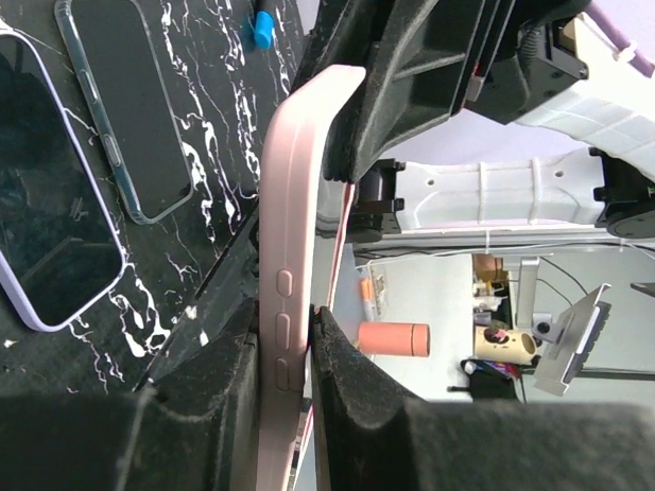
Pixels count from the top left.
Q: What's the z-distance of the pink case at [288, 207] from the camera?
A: About 91 mm from the camera.
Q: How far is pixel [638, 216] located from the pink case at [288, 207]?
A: Somewhere around 439 mm.
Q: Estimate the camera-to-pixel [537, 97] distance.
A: It's roughly 301 mm from the lens.
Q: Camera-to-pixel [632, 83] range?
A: Close to 324 mm.
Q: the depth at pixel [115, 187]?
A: About 305 mm.
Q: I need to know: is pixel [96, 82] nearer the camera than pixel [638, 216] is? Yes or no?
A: yes
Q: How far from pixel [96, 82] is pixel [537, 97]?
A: Roughly 279 mm in a straight line.
